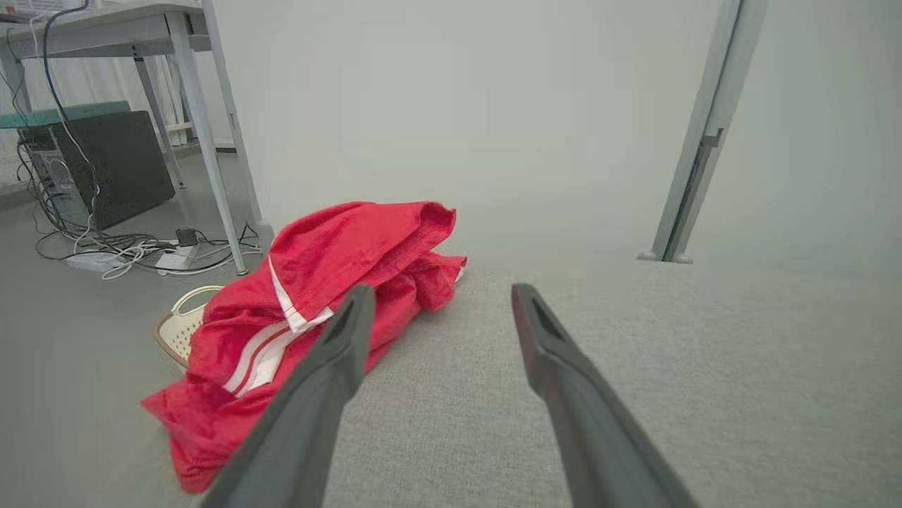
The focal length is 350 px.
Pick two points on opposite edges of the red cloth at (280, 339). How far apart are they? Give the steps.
True size: about 23.6 cm
Endpoints: (170, 435), (437, 203)
Size in pixels = sqrt((437 - 170)^2 + (435 - 203)^2) = 354 px
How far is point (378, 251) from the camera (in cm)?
26.5
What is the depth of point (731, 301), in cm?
35.3
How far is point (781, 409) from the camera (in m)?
0.230
